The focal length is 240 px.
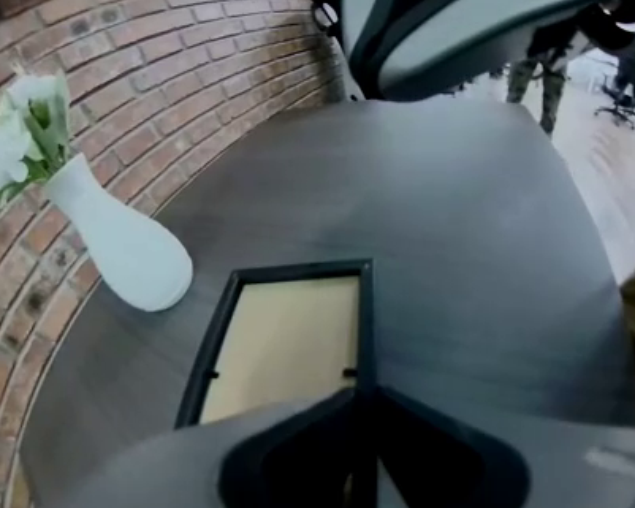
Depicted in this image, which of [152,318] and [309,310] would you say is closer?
[309,310]

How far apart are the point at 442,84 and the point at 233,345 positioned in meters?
0.177

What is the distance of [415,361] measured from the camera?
6.73 inches

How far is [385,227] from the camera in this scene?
0.284 metres

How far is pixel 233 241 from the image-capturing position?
0.357m

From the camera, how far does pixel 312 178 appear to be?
0.415 metres

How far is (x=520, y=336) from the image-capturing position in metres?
0.151

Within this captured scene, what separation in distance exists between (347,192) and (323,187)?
0.156 ft

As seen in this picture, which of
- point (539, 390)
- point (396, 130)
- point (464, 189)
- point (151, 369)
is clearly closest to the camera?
point (539, 390)

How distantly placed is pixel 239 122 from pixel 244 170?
0.301 meters

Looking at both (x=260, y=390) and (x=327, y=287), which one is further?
(x=327, y=287)

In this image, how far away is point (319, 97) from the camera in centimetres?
104.4

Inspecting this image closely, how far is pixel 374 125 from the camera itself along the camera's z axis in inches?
20.41

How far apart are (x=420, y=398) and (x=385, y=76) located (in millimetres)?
197

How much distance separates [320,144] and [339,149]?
66 mm

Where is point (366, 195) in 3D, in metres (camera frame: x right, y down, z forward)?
(0.070, -0.086, 0.338)

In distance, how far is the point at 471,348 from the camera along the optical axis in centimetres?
16.1

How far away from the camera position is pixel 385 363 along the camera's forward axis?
0.179m

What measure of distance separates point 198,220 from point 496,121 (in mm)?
666

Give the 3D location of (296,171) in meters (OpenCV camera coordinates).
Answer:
(-0.041, -0.157, 0.450)

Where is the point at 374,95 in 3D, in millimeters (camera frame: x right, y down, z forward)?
(19, -57, 76)

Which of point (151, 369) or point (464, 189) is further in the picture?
point (464, 189)

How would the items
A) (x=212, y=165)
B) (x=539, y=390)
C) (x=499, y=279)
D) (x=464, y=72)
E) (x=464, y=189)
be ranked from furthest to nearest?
(x=212, y=165) > (x=464, y=189) > (x=499, y=279) > (x=539, y=390) > (x=464, y=72)
